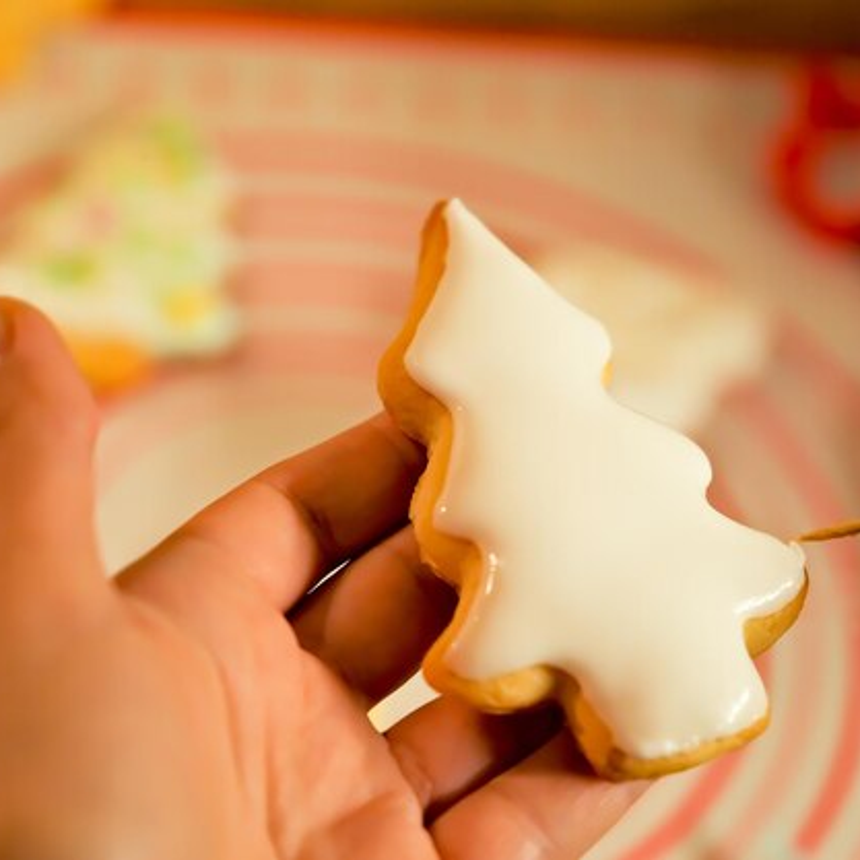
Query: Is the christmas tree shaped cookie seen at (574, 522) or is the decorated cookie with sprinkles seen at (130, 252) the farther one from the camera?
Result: the decorated cookie with sprinkles
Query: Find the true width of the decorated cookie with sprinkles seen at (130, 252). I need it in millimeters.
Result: 60 millimeters
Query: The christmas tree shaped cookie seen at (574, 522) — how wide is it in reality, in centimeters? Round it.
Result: 5 centimeters
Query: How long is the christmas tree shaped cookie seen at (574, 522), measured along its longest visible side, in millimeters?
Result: 92 millimeters
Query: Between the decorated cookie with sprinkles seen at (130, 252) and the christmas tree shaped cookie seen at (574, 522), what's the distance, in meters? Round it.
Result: 0.18 meters
